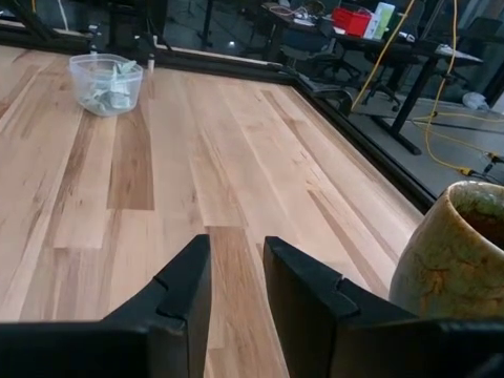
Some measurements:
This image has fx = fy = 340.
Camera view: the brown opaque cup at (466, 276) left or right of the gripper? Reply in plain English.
Aligning the TCP with the brown opaque cup at (466, 276) requires a shift to the right.

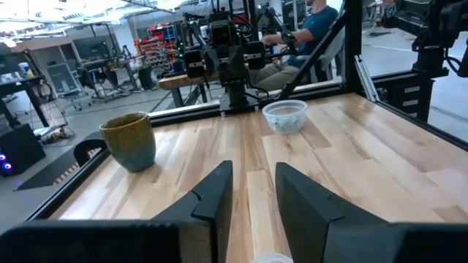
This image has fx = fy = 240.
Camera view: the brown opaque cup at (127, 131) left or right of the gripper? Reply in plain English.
Aligning the TCP with the brown opaque cup at (127, 131) requires a shift to the left.

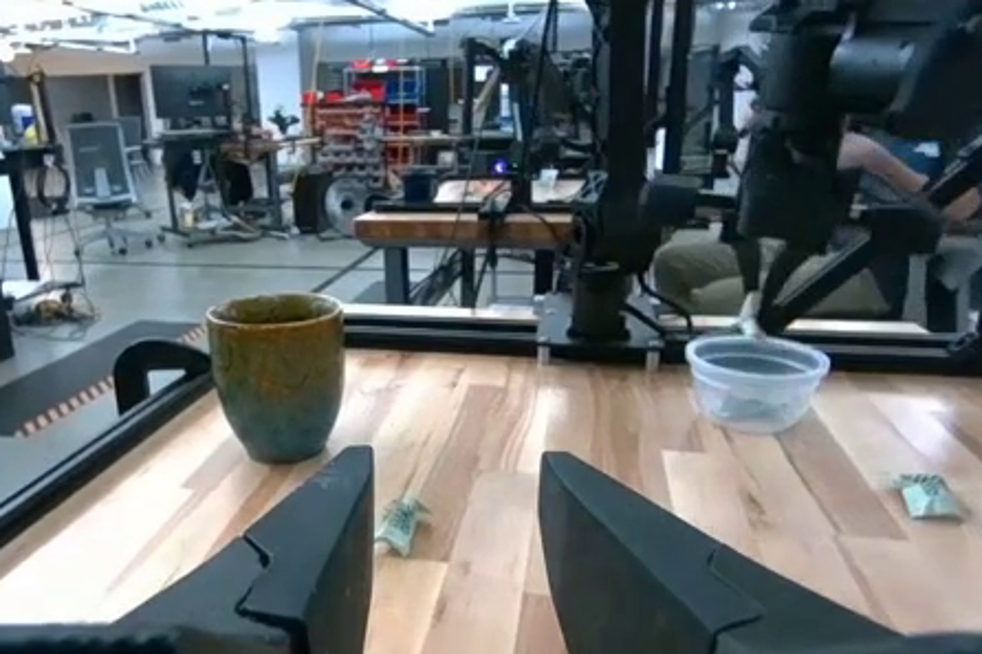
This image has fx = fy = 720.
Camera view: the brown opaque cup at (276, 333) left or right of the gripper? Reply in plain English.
Aligning the TCP with the brown opaque cup at (276, 333) requires a shift to the left.

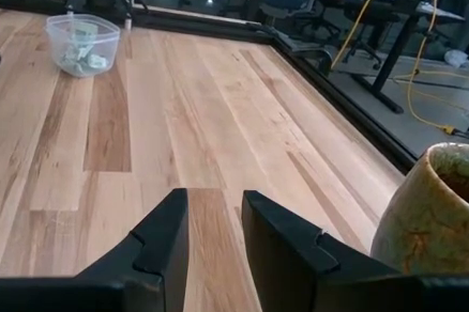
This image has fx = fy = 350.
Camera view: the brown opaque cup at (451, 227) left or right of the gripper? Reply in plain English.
Aligning the TCP with the brown opaque cup at (451, 227) requires a shift to the right.

